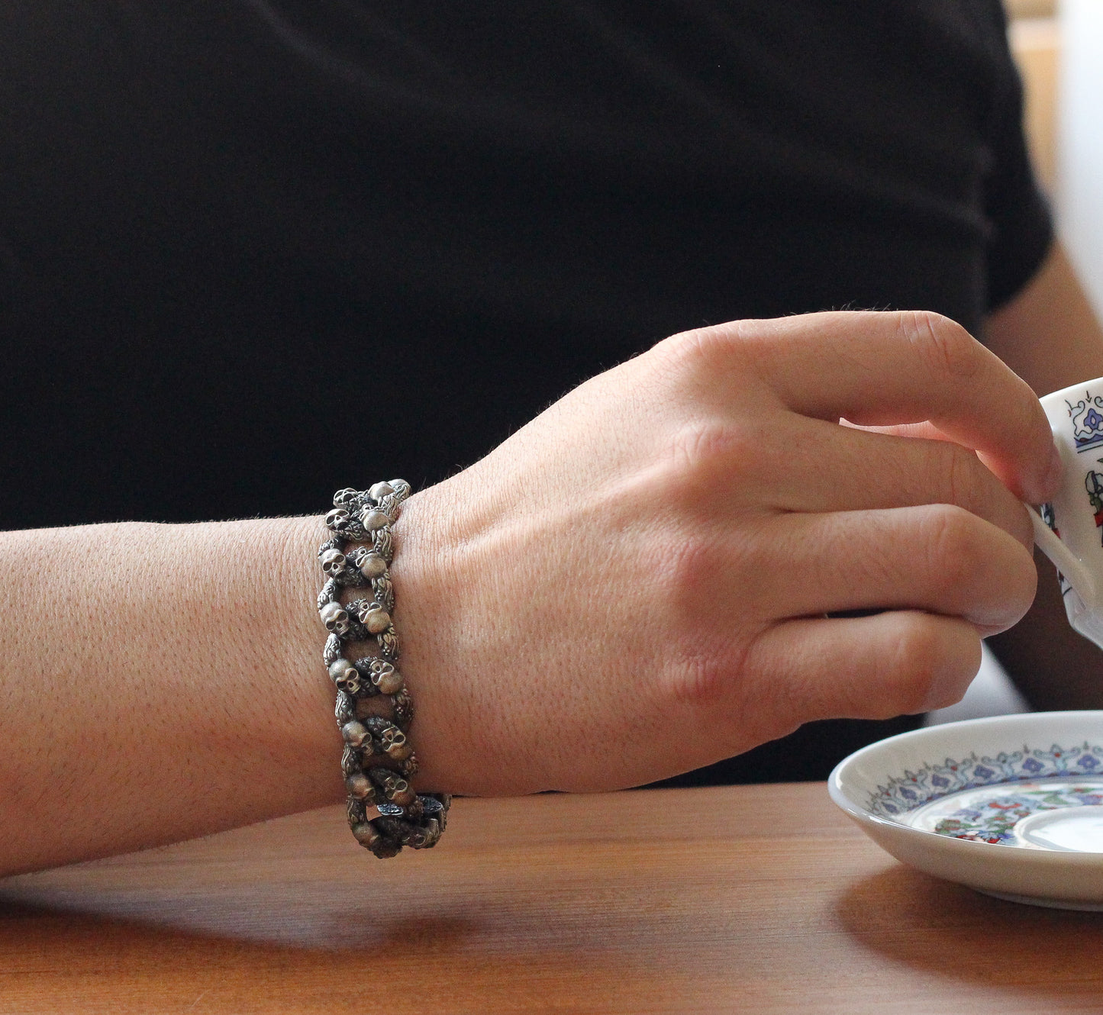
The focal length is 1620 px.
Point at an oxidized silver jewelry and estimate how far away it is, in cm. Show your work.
Location: (374, 678)
Opposite edges: (351, 489), (394, 853)
Span in the image = sqrt((394 - 351)^2 + (853 - 489)^2) = 367 px
True span: about 7.2 cm
Distance from the camera = focal length * true span / span in the image = 1620 * 7.2 / 367 = 31.8 cm
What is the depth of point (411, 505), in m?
0.340
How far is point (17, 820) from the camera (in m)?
0.325
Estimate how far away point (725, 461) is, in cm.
29.7
